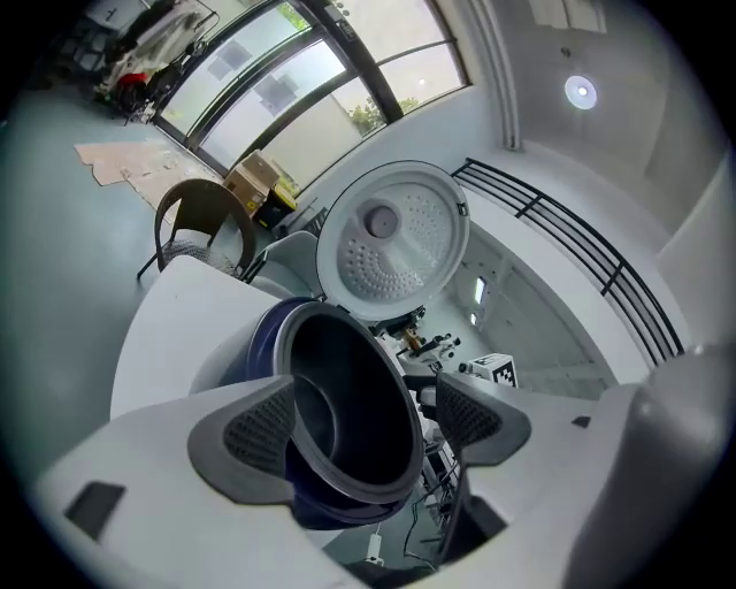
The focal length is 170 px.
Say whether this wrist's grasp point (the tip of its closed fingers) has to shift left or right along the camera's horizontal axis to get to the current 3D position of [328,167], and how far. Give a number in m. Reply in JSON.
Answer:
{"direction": "left", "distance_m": 0.732}

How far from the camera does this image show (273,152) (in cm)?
229.9

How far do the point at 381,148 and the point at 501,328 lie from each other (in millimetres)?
5818

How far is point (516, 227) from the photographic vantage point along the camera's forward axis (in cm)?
200.8

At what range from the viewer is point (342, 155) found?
2755mm

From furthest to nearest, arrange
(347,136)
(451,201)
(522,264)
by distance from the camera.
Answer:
1. (347,136)
2. (522,264)
3. (451,201)

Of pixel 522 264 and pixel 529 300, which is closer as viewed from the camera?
pixel 522 264

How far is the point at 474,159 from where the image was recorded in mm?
3190

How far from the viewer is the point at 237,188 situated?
5.674 ft

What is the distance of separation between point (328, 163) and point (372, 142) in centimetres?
88.8

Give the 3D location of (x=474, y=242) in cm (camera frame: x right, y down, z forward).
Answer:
(236.4, -111.4, 344.9)

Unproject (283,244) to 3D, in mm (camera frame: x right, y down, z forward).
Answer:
(-566, -326, 1100)

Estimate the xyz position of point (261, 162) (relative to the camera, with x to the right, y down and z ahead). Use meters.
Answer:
(-1.505, -1.854, 1.940)

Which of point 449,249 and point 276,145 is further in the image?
point 276,145

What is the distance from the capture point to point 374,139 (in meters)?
2.52

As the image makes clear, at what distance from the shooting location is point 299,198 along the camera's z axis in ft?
9.39

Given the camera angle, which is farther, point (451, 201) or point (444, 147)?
point (444, 147)

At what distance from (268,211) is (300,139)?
54.96 inches

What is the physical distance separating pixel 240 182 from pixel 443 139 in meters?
3.82

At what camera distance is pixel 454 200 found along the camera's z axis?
28.1cm

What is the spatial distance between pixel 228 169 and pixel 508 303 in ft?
20.60

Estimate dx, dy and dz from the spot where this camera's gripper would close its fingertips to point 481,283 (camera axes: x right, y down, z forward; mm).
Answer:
(2468, -248, 3312)

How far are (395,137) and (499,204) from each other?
2271 millimetres

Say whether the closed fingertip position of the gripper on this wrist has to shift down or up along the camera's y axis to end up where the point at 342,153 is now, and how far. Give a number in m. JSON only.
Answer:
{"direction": "up", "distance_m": 2.639}

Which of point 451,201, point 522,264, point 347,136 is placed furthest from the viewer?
point 347,136

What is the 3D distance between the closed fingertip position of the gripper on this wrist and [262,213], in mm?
3116

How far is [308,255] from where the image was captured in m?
1.25
